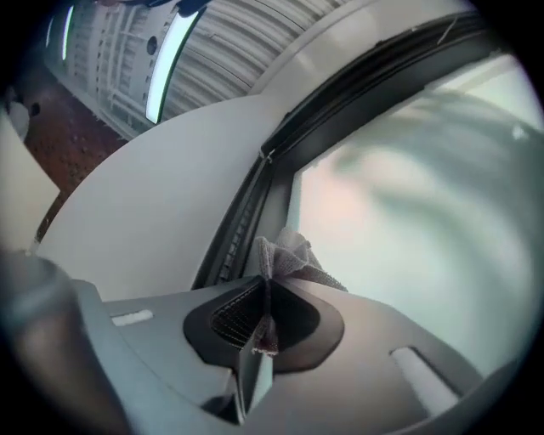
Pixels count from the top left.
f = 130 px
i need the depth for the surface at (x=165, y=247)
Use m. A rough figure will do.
About 0.18 metres from the camera.
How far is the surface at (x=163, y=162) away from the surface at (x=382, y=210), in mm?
Roughly 388 millimetres.
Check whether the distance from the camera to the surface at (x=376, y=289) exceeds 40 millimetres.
Yes
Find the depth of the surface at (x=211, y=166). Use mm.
304 millimetres from the camera.
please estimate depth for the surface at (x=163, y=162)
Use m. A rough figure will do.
That's 0.22 metres.
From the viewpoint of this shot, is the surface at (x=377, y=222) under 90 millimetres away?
No
